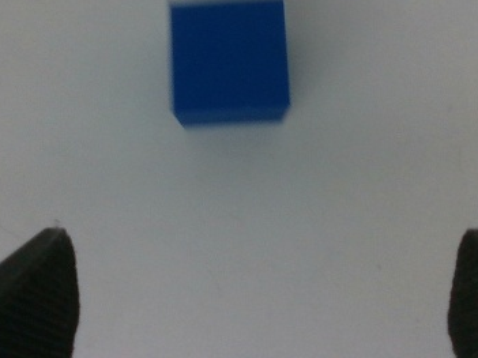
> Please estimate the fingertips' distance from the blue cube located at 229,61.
Approx. 0.137 m.
